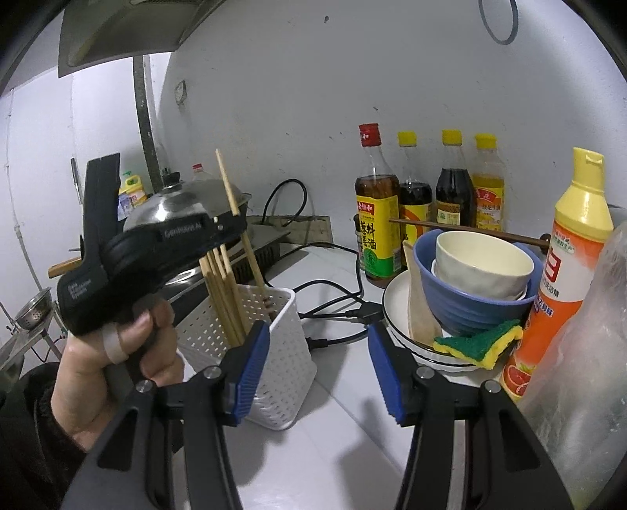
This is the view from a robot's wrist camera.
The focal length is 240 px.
In this photo, of the plate at <396, 302> and the blue bowl at <463, 302>, the one closer to the camera is the blue bowl.
In this photo, of pixel <417, 148> and pixel <247, 123>, the one closer to the camera is pixel <417, 148>.
In this photo, of pixel <284, 408> and pixel <193, 186>, the one closer to the camera is pixel <284, 408>.
In this photo, of pixel <447, 211> and pixel <294, 299>, the one closer to the camera is pixel <294, 299>.
